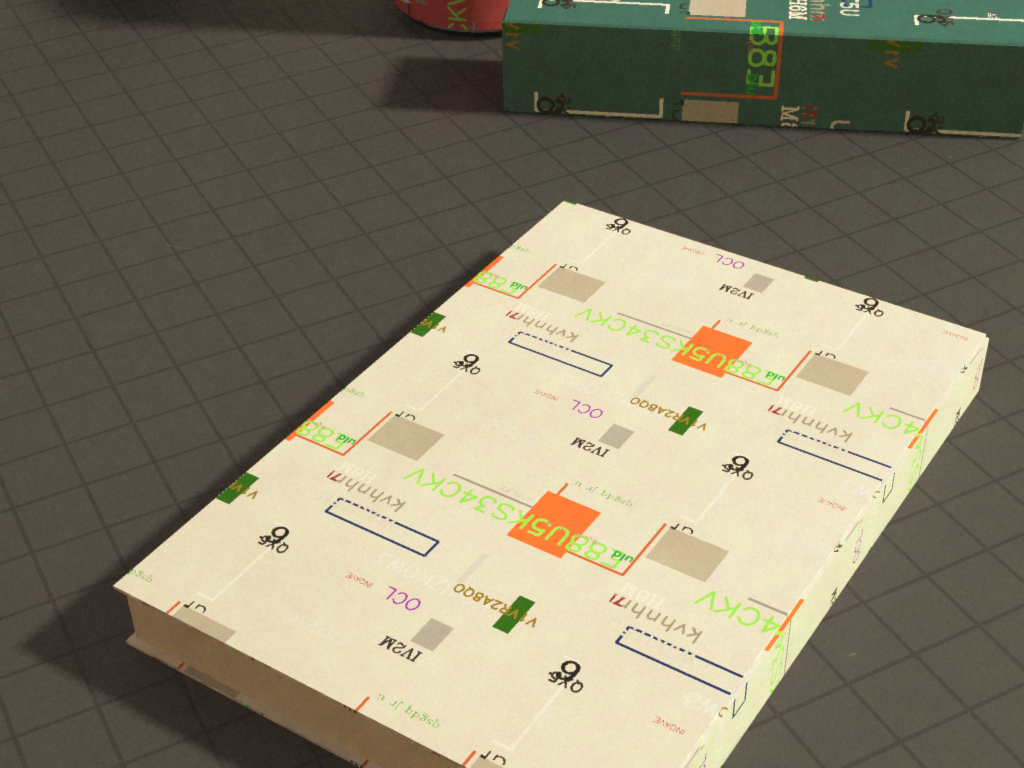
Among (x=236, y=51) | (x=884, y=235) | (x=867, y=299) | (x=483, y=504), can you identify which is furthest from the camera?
(x=236, y=51)

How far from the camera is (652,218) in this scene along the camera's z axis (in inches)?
21.13

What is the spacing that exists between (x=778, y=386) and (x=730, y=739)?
0.11 meters

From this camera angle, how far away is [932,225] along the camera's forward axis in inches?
20.87

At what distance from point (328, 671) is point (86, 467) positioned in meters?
0.12

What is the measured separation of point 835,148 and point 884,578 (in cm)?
21.3

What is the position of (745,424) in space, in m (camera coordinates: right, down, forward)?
(0.060, 0.010, 0.421)

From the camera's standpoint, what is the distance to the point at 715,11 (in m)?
0.57

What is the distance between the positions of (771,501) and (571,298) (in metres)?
0.10

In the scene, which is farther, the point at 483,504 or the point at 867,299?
the point at 867,299

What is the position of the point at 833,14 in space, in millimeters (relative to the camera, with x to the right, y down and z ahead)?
(112, -129, 572)

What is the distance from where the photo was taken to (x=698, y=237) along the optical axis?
0.53 m

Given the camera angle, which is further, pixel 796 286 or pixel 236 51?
pixel 236 51

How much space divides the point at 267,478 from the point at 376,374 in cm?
4.9

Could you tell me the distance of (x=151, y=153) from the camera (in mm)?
577

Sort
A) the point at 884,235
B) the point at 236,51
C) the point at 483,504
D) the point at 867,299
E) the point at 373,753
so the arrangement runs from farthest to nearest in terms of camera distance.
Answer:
the point at 236,51, the point at 884,235, the point at 867,299, the point at 483,504, the point at 373,753

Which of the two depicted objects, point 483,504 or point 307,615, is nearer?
point 307,615

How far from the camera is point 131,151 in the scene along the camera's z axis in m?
0.58

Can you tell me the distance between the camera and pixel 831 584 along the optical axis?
15.34 inches

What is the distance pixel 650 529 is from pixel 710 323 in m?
0.09

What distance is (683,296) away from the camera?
18.40 inches

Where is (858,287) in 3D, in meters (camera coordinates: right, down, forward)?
(0.106, -0.030, 0.503)

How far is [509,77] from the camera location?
1.923 ft
